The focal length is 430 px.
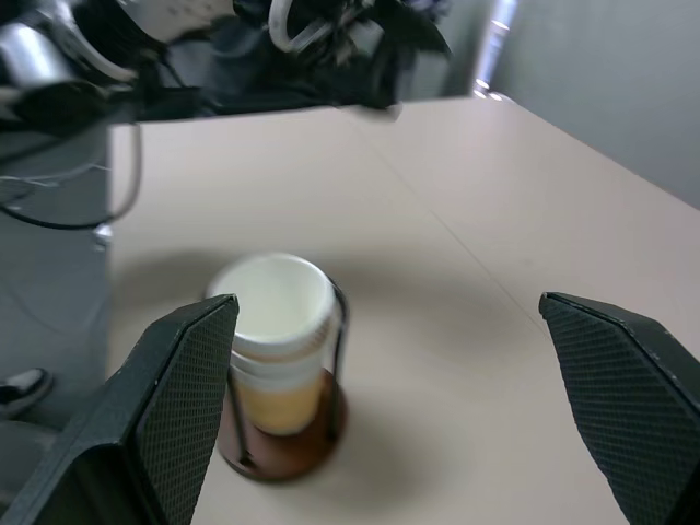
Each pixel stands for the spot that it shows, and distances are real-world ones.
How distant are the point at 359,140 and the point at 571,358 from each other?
649 millimetres

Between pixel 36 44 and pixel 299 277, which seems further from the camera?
pixel 36 44

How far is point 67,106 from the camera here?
1.066ft

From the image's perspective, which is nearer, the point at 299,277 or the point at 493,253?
the point at 299,277

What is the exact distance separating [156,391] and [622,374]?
0.08m

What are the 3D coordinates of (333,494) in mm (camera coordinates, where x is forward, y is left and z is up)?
(293, 7, -158)

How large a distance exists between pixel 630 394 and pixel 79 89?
38.0cm

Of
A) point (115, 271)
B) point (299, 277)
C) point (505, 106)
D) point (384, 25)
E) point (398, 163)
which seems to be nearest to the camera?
point (299, 277)

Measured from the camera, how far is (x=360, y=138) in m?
0.71

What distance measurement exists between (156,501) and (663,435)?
2.98 inches

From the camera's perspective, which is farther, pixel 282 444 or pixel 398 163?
pixel 398 163

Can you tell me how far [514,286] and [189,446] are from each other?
44.5cm

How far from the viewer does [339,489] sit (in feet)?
0.97

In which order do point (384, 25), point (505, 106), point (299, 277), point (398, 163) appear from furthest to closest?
point (505, 106) > point (398, 163) > point (384, 25) > point (299, 277)

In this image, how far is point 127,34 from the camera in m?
0.30

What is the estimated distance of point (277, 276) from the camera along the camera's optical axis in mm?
240

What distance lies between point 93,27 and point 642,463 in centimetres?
37.5

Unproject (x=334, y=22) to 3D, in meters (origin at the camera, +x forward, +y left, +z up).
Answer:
(0.293, 0.007, 0.164)

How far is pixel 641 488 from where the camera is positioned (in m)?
0.07

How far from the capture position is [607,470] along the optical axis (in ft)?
0.26

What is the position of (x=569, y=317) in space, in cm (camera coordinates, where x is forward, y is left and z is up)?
(9.2, -4.8, -1.2)

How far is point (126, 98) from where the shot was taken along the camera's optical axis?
1.149ft

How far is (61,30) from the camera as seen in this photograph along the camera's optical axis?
30.0 cm
